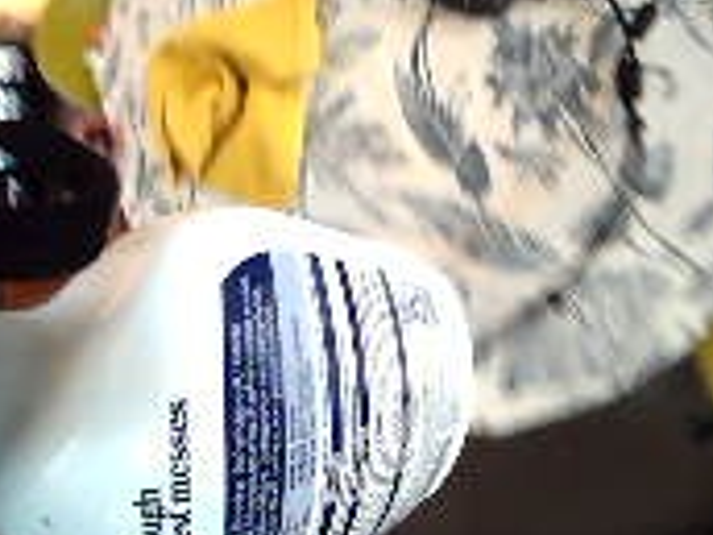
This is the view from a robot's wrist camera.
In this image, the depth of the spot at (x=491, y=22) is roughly 152 mm.
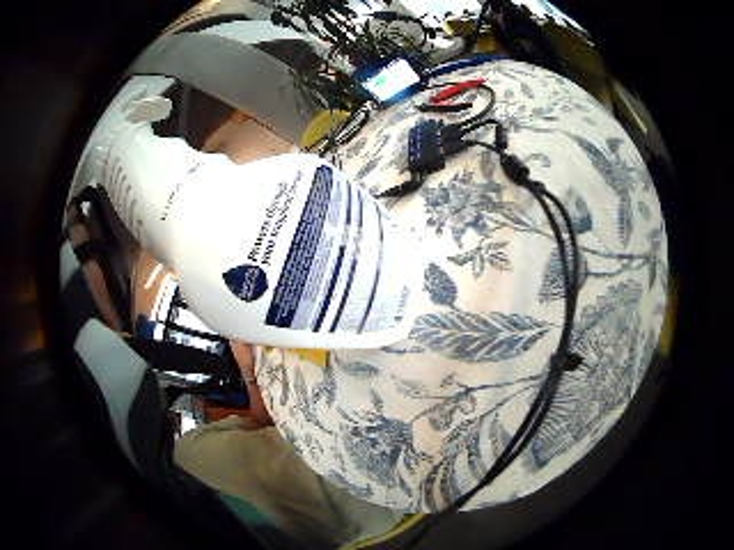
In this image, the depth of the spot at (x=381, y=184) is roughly 224 mm.
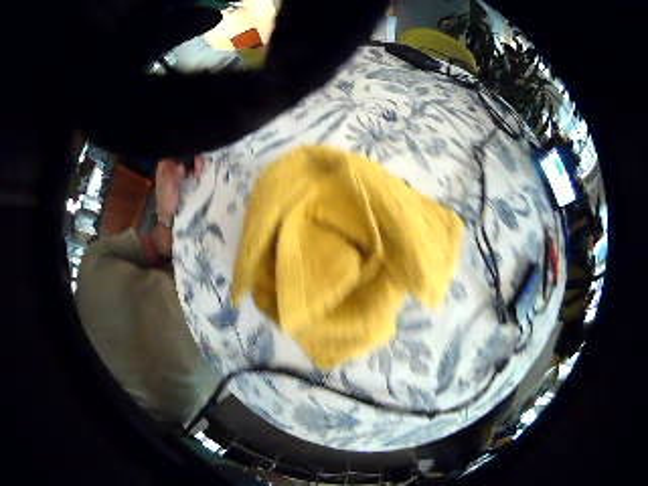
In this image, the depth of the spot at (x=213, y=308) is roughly 142 mm.
